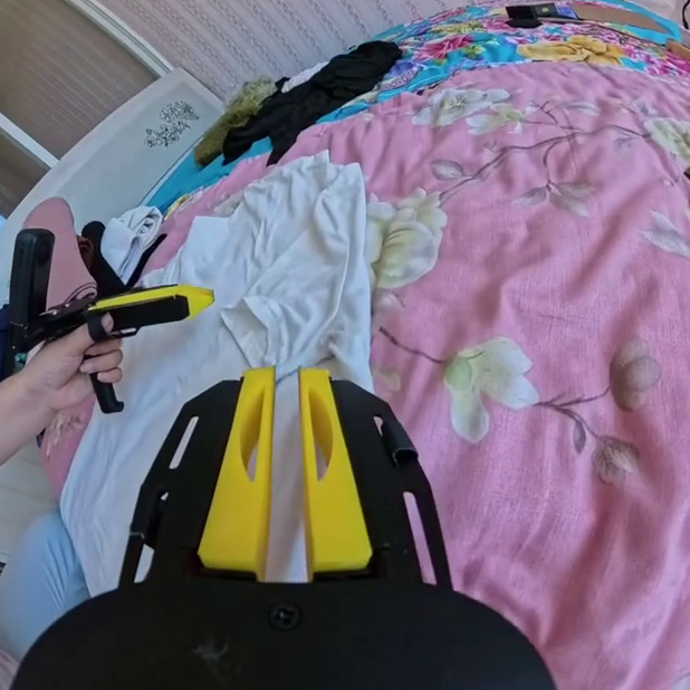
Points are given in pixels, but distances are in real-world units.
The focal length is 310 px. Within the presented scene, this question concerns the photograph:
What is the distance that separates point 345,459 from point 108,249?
764 millimetres

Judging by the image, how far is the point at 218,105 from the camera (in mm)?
1402

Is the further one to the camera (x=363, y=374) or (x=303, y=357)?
(x=303, y=357)

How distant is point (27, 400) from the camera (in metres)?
0.184

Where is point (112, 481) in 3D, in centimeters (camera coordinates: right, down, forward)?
(-26.0, 15.6, 26.8)

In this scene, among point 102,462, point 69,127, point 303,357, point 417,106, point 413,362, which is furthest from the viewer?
point 69,127

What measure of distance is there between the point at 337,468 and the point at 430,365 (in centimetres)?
11.3

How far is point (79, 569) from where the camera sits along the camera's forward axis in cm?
32.0

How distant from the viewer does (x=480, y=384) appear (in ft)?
0.513

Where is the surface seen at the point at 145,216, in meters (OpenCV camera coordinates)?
(-0.471, -0.329, 0.629)

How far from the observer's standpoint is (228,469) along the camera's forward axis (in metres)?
0.071

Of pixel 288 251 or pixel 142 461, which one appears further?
pixel 288 251

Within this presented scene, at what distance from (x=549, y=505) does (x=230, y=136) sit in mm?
1014

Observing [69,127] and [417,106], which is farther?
[69,127]

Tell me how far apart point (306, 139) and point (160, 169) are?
1.141m

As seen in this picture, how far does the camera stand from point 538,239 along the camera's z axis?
191 millimetres

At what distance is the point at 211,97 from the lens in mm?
1371

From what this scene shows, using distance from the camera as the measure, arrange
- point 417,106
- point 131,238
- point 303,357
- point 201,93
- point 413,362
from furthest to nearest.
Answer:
point 201,93 → point 131,238 → point 417,106 → point 303,357 → point 413,362

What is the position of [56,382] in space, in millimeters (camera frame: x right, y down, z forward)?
(-252, 29, 197)

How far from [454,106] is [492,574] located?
17.36 inches

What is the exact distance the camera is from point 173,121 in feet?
3.984

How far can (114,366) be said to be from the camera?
0.775ft

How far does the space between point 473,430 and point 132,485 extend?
314mm
